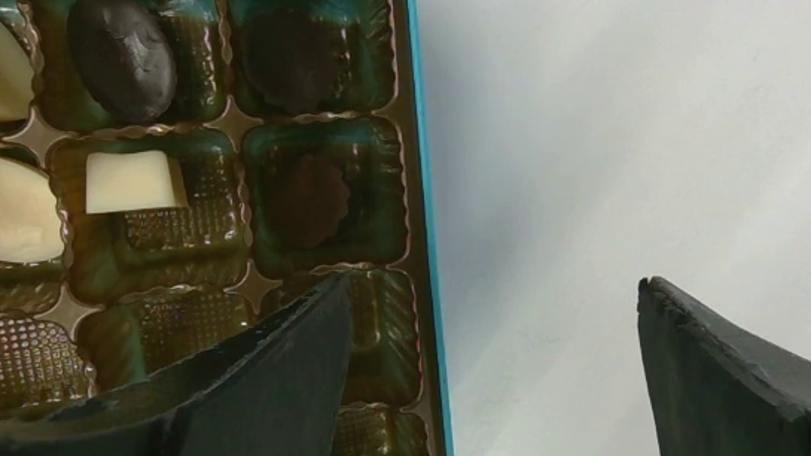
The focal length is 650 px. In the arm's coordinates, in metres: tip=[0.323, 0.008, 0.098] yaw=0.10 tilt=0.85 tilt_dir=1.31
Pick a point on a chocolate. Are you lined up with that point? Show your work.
Chocolate: at (119, 46)
Going straight down, the gripper lands at: (404, 239)
Gap right in the image ≈ -0.082 m
Gap up in the image ≈ 0.060 m
Image right, in the arm's axes = (cos(yaw), sin(yaw)) = (cos(0.10), sin(0.10)) = (0.995, 0.100)
Image up, in the arm's axes = (-sin(yaw), cos(yaw)) = (-0.100, 0.995)
Move = gap right · image right + gap up · image up = -0.082 · (0.995, 0.100) + 0.060 · (-0.100, 0.995) = (-0.088, 0.051) m
Target = tip + move = (0.323, 0.008) + (-0.088, 0.051) = (0.235, 0.059) m
Distance to move = √((-0.088)² + 0.051²) = 0.102 m
Lined up (within 0.02 m)? 0.102 ≥ 0.02, so no
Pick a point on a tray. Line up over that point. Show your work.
Tray: at (5, 340)
Going straight down, the gripper lands at: (404, 239)
Gap right in the image ≈ -0.118 m
Gap up in the image ≈ -0.020 m
Image right, in the arm's axes = (cos(yaw), sin(yaw)) = (cos(0.10), sin(0.10)) = (0.995, 0.100)
Image up, in the arm's axes = (-sin(yaw), cos(yaw)) = (-0.100, 0.995)
Move = gap right · image right + gap up · image up = -0.118 · (0.995, 0.100) + (-0.020) · (-0.100, 0.995) = (-0.115, -0.032) m
Target = tip + move = (0.323, 0.008) + (-0.115, -0.032) = (0.208, -0.024) m
Distance to move = √((-0.115)² + (-0.032)²) = 0.119 m
Lined up before the move (within 0.02 m)? 0.119 ≥ 0.02, so no
